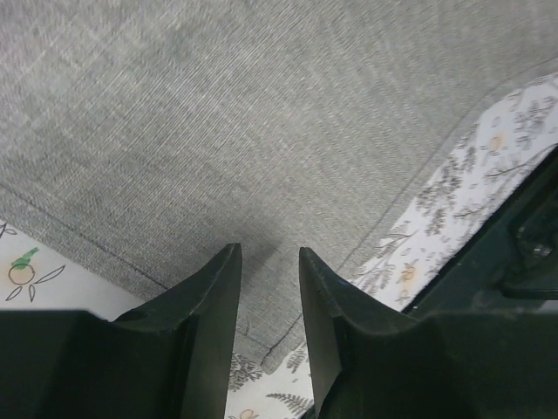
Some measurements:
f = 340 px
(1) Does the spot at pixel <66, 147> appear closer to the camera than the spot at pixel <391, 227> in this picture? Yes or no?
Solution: yes
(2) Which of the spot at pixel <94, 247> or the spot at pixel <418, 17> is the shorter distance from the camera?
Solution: spot at pixel <94, 247>
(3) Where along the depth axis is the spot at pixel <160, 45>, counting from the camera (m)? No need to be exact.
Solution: 0.12
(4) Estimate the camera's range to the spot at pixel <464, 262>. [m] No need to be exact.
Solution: 0.23
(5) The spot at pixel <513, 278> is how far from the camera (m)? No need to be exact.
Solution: 0.26
